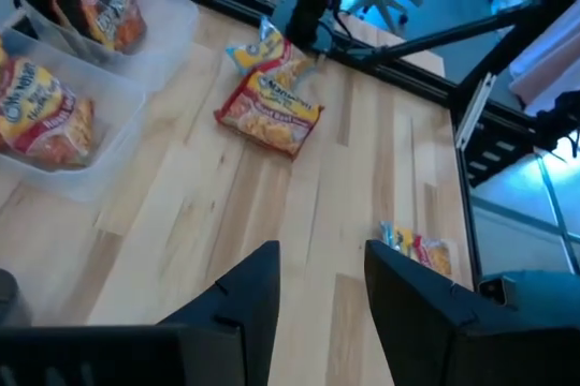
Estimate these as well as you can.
Hey, how wide's the packet located at [266, 113]? Reply in plain English. My estimate is 12.8 centimetres.
What's the camera depth reading for the packet located at [266, 113]? Reply in plain English. 52.4 centimetres from the camera.
